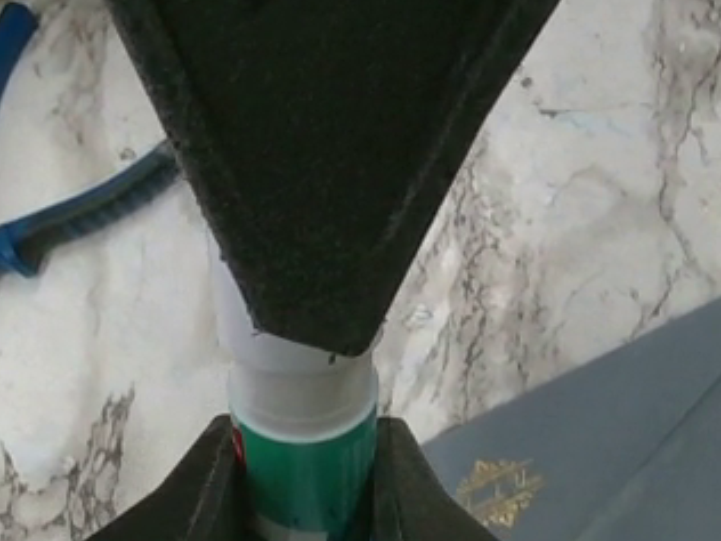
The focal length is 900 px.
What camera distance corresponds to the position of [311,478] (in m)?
0.117

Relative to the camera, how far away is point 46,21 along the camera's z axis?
0.418 metres

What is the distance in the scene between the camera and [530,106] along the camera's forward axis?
1.203ft

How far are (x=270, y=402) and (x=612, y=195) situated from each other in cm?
26.8

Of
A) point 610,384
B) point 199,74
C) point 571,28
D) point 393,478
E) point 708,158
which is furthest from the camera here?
point 571,28

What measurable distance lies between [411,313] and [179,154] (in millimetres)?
269

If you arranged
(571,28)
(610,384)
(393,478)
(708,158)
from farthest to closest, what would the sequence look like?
(571,28) > (708,158) > (610,384) > (393,478)

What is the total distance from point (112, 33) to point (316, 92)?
14.14 inches

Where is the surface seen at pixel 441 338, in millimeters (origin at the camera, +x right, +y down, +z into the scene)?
(31, 26, 342)

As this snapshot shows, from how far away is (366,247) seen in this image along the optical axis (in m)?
0.088

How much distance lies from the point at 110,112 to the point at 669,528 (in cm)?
28.4

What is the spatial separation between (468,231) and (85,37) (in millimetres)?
199

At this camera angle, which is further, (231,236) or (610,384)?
(610,384)

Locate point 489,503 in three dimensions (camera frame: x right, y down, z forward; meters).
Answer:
(0.046, 0.083, 0.316)

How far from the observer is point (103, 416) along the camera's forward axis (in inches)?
13.90

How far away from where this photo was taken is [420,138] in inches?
3.32

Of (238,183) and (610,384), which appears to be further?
(610,384)

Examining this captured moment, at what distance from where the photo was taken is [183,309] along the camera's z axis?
362 millimetres

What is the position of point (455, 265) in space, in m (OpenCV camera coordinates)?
(0.037, -0.001, 0.350)

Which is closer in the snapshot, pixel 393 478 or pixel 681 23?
pixel 393 478

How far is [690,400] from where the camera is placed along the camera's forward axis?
31.8 cm

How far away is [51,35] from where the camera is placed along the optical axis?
1.363ft

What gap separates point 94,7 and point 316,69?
14.61 inches
